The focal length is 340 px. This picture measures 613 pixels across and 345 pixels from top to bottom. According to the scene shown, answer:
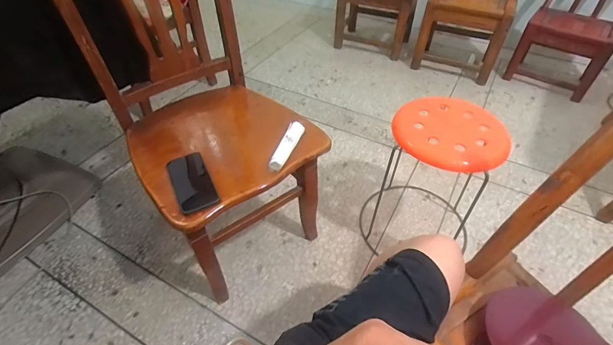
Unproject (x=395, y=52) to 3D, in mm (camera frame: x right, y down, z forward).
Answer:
(489, -658, 1857)

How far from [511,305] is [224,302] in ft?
2.38

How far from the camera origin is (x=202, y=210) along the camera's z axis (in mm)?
671

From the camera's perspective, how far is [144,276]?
1062 mm

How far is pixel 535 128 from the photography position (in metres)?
1.54

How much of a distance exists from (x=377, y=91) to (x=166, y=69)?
1.14 m

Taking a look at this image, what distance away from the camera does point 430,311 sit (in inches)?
19.15

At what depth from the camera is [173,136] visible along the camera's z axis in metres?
0.86

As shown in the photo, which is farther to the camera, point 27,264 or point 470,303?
point 27,264

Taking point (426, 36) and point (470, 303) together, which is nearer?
point (470, 303)

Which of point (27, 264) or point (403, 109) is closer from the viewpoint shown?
point (403, 109)

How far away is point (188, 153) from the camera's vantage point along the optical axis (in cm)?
79.8

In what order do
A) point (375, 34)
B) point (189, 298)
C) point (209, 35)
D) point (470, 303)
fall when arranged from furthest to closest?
point (375, 34) → point (209, 35) → point (189, 298) → point (470, 303)

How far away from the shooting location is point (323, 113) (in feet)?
5.15

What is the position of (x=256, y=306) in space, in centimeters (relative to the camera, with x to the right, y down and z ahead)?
(-14.5, 38.7, 97.7)

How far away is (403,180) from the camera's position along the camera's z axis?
1.32 metres

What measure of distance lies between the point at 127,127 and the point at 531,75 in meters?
1.90

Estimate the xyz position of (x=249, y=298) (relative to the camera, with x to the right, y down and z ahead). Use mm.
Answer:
(-168, 372, 994)

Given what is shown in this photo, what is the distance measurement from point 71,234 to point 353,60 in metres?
1.55

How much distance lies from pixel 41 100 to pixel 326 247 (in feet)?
4.51

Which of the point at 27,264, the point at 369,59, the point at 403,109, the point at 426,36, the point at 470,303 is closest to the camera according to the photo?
the point at 470,303

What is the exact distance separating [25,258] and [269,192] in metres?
0.82

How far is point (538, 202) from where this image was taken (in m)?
0.55
